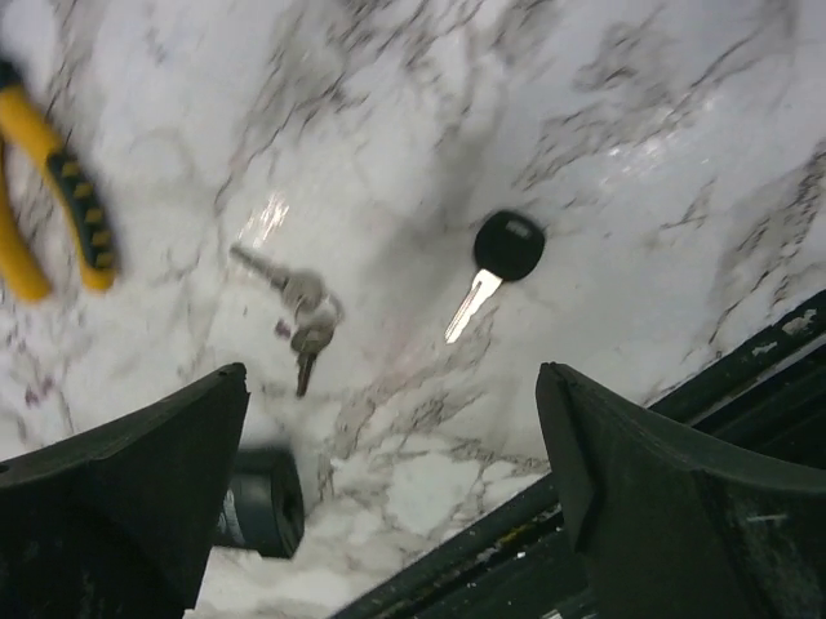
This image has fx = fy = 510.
If the photo were rotated 180 degrees, would the yellow-handled pliers @ column 23, row 128 be to the right or left of the key @ column 509, row 245?
Answer: right
If a bug swapped left and right in a detector, which object would it wrongly call the left one, the yellow-handled pliers @ column 23, row 128 or the key @ column 509, row 245?
Answer: the key
